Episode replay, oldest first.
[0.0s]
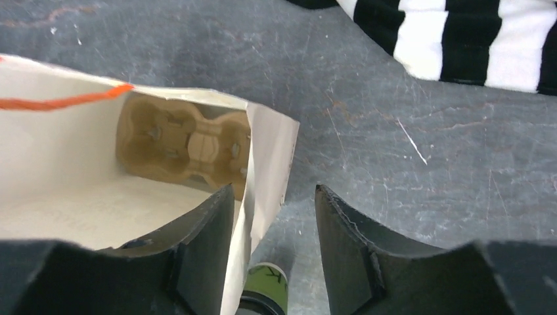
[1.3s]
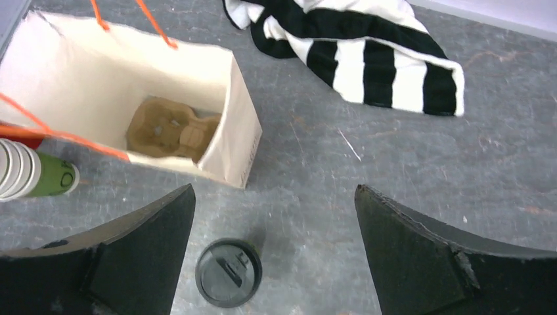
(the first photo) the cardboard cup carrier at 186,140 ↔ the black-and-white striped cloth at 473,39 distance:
365 mm
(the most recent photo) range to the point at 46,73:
303 mm
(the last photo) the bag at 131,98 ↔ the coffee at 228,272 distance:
307 mm
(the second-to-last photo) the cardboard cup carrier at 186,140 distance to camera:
357 mm
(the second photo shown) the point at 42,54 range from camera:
294 mm
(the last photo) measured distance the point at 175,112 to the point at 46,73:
202 mm
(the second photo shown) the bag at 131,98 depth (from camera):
451 mm
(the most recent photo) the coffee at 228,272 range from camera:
372 mm
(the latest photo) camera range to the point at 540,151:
494 mm
